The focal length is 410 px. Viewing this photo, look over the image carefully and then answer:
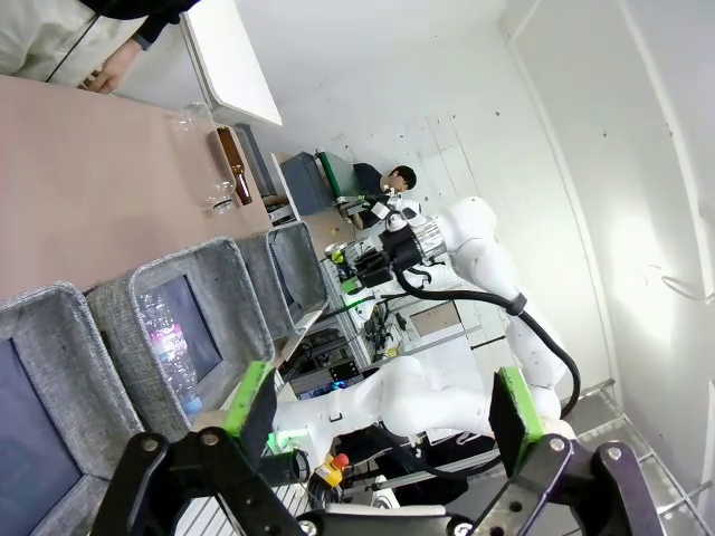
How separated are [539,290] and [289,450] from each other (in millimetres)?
3025

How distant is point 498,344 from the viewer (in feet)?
11.049

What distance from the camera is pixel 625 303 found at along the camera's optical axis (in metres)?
2.798

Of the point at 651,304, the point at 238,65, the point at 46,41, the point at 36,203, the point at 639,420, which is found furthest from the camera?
the point at 639,420

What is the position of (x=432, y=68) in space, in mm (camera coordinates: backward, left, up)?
(-3163, -653, 1777)

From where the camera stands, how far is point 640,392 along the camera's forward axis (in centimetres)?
284.4

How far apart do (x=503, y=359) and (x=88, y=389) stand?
3.501 m

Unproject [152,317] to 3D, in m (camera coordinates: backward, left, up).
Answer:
(-0.521, 0.289, -0.062)

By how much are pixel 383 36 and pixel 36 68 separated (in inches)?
112.78

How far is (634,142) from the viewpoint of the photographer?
198.0 centimetres

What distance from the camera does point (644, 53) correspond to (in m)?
1.510

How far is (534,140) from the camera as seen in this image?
10.322 feet

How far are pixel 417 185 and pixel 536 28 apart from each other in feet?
5.491

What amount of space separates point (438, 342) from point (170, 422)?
1.698 meters

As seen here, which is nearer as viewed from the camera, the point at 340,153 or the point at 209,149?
the point at 209,149

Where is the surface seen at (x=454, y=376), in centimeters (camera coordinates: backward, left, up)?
(-200.8, -49.9, -53.1)

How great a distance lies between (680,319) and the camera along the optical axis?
80.34 inches

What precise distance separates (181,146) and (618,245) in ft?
9.895

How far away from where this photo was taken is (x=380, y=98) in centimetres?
328.9

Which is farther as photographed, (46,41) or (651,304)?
(651,304)

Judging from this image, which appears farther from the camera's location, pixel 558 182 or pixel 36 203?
pixel 558 182

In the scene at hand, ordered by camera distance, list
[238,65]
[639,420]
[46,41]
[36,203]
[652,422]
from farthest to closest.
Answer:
[639,420] > [652,422] > [238,65] > [46,41] > [36,203]

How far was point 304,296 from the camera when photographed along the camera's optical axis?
105.8 cm
